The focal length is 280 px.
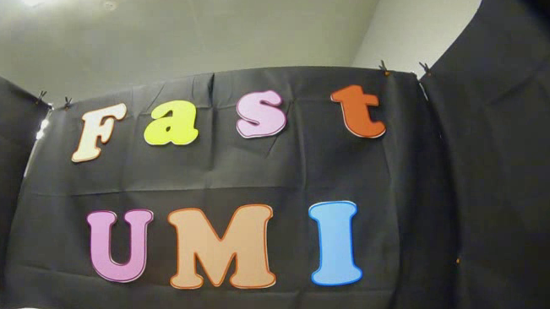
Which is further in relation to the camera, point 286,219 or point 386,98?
point 386,98

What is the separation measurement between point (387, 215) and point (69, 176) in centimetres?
128.5

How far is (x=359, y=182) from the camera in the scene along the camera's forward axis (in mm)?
993

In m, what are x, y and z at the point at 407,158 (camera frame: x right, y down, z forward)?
(0.543, -0.025, 1.062)

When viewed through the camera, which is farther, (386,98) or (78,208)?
(386,98)

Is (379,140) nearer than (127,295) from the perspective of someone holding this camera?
No

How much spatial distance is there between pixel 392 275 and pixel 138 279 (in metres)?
0.877

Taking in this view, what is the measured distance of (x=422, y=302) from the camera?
2.431 ft

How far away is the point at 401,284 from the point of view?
2.550 feet

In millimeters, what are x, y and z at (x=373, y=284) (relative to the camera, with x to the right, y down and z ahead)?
(346, 434, 776)

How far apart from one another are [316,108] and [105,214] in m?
1.000

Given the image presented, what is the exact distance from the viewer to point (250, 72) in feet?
4.509

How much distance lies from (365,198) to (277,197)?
31.6cm

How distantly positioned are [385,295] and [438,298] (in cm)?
23.3

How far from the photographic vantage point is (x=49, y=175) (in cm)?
94.3

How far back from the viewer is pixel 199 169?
3.370ft

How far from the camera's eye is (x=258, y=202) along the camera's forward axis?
0.940m

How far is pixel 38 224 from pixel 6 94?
3.327 ft

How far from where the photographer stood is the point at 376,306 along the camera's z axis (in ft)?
2.402

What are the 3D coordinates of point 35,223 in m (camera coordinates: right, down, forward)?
(-0.966, 0.242, 0.794)

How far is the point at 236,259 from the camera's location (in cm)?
81.9
